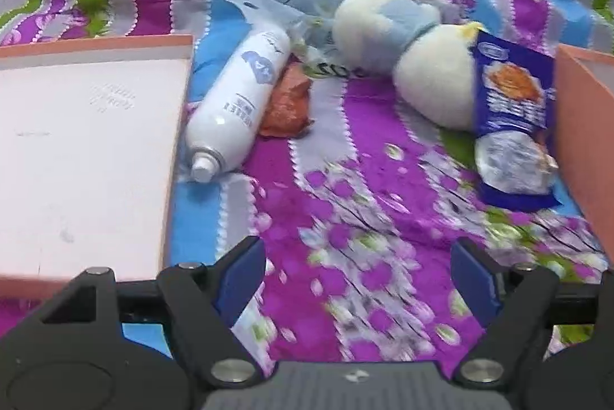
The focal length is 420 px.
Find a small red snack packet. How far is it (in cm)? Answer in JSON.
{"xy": [289, 108], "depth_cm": 41.0}
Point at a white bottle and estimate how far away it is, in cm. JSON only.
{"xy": [238, 105], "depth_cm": 35.3}
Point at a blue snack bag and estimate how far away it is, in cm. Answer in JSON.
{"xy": [515, 124], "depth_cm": 39.9}
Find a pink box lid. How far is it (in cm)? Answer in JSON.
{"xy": [43, 142], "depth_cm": 33.1}
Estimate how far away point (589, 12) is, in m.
0.75
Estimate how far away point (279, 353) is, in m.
0.23
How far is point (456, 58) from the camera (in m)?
0.41
